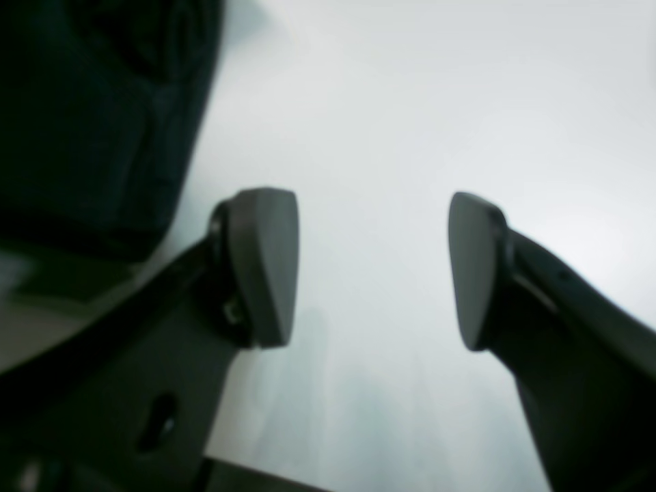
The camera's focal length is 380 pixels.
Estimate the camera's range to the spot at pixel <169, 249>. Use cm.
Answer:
17.5 centimetres
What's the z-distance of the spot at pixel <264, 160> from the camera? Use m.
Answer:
0.180 metres
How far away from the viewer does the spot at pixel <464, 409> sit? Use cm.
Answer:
16.7 centimetres
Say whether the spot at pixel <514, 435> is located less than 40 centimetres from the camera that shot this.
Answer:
yep
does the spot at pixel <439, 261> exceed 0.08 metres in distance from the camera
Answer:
yep
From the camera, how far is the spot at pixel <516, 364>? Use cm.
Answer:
7.8 centimetres
